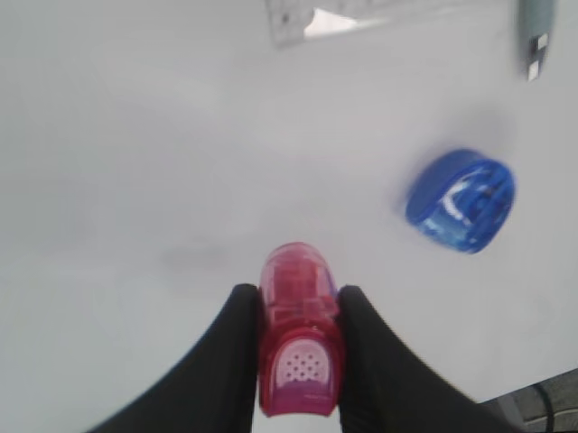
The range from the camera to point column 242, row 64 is 160 millimeters.
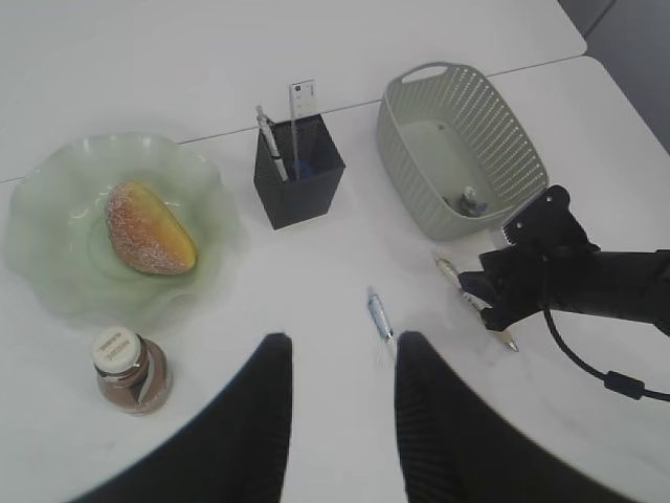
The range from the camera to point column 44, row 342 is 519 millimeters.
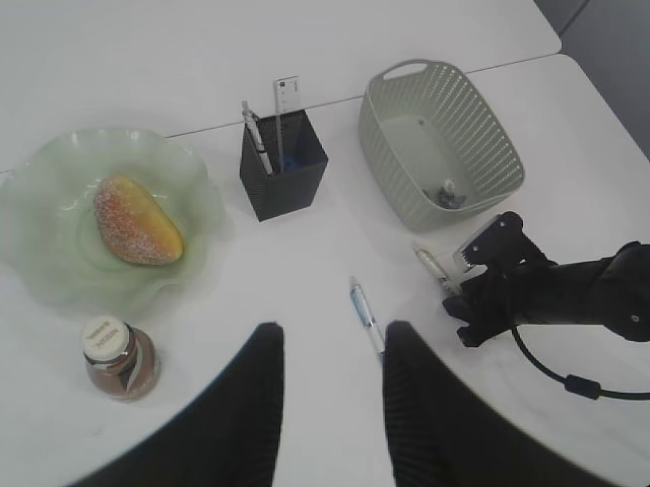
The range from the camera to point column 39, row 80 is 648 millimeters.
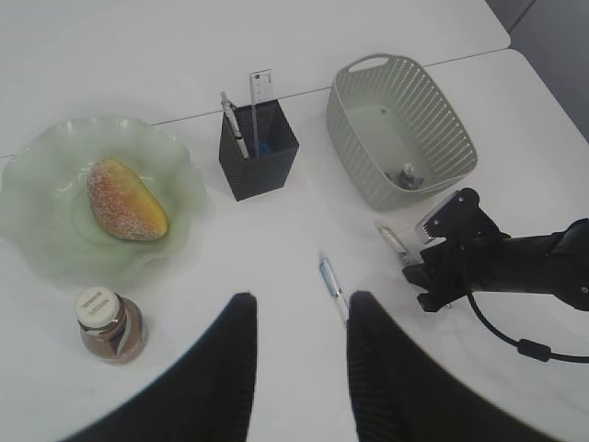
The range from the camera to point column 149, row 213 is 531 millimeters.
